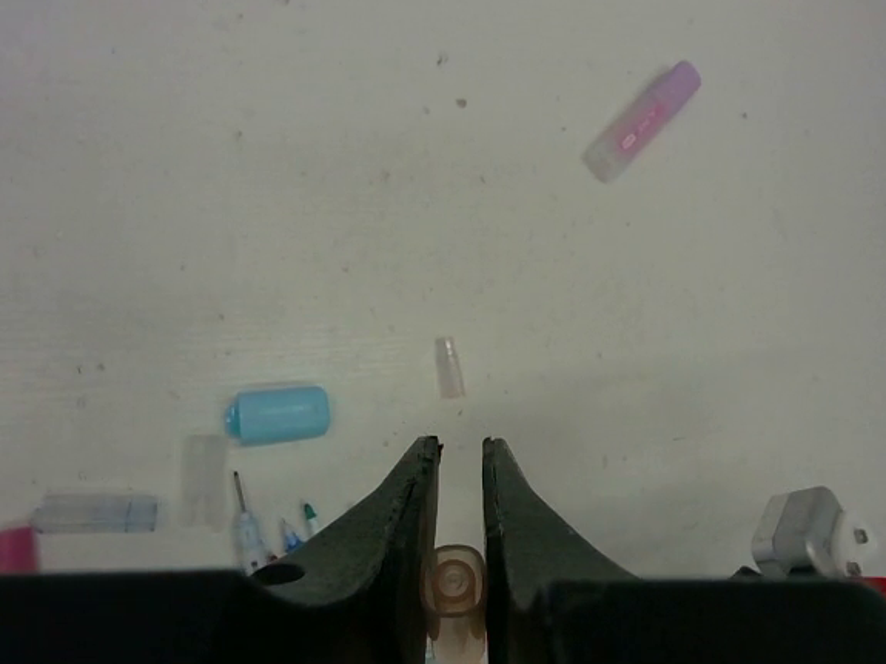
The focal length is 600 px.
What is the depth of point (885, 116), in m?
0.56
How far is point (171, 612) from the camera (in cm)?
3.2
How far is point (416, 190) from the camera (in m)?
0.33
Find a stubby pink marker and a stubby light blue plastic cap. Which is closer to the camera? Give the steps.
Stubby pink marker: at (663, 99), depth ≈ 41.0 cm
Stubby light blue plastic cap: at (279, 415), depth ≈ 27.3 cm
Comparison: 27.3 < 41.0
Closer: stubby light blue plastic cap
